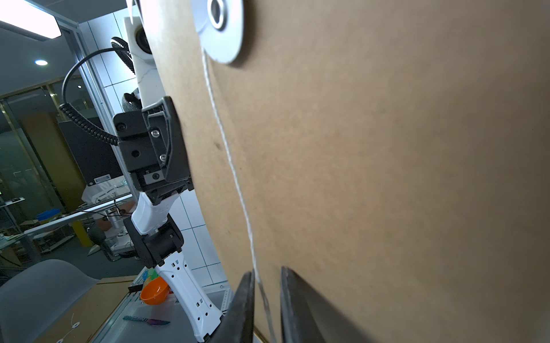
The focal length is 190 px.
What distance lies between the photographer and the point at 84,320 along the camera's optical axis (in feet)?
2.571

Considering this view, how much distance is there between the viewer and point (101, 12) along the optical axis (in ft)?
1.756

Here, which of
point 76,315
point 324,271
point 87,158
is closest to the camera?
point 324,271

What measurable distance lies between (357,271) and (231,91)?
76 millimetres

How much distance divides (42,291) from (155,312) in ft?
1.842

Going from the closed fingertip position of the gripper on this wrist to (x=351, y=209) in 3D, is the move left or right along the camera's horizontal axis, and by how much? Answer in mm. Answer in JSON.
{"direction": "right", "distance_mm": 23}

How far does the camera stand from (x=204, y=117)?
10.5 centimetres

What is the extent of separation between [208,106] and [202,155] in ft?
0.127

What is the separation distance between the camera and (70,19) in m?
0.531

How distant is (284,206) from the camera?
3.07 inches

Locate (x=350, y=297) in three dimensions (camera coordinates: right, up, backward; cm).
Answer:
(3.0, -4.1, -6.8)

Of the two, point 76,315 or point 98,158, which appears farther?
point 76,315

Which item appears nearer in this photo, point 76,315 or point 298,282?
point 298,282

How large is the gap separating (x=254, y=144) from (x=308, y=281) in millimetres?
59

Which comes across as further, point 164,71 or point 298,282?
point 164,71

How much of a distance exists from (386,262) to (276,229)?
0.153ft

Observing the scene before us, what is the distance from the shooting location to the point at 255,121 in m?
0.071

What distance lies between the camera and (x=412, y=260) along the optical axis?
0.046 metres

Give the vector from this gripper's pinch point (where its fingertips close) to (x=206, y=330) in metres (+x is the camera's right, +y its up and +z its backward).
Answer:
(-0.137, -0.286, -0.341)

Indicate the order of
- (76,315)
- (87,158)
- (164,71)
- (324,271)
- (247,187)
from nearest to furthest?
(324,271)
(247,187)
(164,71)
(87,158)
(76,315)

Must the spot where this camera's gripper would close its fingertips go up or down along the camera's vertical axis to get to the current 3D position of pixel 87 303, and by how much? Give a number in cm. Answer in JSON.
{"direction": "down", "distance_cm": 51.2}

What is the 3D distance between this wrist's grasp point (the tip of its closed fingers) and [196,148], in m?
0.088

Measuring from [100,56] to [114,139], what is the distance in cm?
56.4

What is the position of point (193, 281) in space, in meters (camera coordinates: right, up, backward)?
(-0.177, -0.249, -0.464)

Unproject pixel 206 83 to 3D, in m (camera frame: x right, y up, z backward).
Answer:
(-0.028, 0.038, -0.090)

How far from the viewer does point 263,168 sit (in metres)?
0.080

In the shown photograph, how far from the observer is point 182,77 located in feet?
0.353
